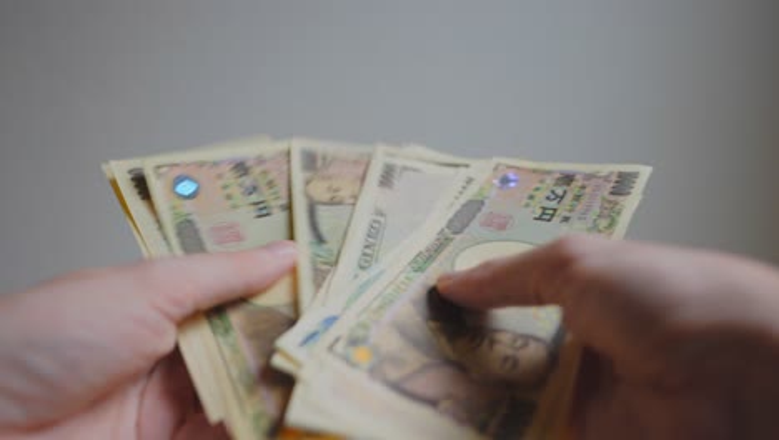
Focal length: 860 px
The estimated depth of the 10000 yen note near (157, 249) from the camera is 419 millimeters.
